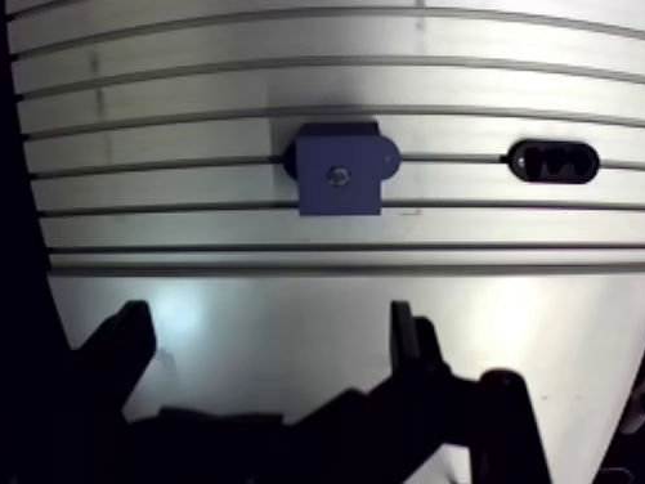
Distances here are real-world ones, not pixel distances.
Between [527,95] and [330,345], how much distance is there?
36.0 centimetres

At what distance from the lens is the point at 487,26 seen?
431mm

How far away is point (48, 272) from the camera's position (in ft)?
1.893

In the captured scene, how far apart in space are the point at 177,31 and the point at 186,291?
29.2 cm

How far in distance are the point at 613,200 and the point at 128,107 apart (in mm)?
549

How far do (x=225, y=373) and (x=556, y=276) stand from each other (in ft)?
1.392

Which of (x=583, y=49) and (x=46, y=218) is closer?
(x=583, y=49)

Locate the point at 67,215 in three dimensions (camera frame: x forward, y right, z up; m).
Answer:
(0.553, -0.316, 0.034)

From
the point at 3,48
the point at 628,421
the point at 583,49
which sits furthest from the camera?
the point at 628,421

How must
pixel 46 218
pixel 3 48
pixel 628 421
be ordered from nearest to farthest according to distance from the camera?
1. pixel 3 48
2. pixel 46 218
3. pixel 628 421

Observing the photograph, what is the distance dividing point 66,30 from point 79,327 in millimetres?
380

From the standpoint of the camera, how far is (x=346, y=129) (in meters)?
0.452

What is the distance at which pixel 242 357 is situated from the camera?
59.9cm

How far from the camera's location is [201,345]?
0.596 m

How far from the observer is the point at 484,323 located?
554 millimetres

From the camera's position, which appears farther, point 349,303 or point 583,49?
point 349,303

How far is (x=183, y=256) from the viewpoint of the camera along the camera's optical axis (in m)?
0.561

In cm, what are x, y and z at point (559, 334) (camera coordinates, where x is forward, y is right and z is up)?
(55.2, 29.1, -11.3)

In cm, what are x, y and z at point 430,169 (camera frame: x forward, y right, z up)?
(49.7, 11.1, 7.5)

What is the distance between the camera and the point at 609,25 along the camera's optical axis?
1.366ft

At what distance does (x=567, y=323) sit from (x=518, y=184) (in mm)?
192

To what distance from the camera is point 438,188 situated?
0.504m

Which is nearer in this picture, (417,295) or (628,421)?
(417,295)
